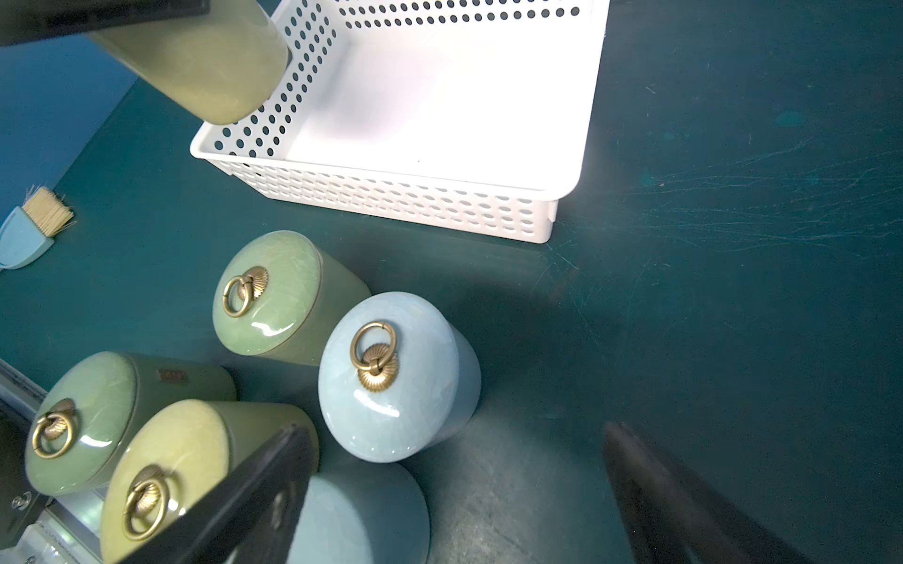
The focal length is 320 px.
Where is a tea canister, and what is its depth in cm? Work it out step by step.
Position in the image: (400, 369)
Edge pixels: (360, 303), (427, 446)
Span in pixels = sqrt((427 - 360)^2 + (446 - 303)^2) = 158 px
Actual span: about 8.1 cm
Depth = focal length * actual span / span in pixels = 320 * 8.1 / 158 = 16.4 cm
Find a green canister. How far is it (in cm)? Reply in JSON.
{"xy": [287, 292], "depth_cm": 20.3}
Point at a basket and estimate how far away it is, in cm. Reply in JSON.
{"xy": [424, 118], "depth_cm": 34.8}
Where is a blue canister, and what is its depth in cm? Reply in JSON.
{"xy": [365, 518], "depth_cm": 15.2}
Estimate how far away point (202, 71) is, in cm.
18.6
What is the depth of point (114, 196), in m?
0.42
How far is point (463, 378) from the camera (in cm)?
18.6
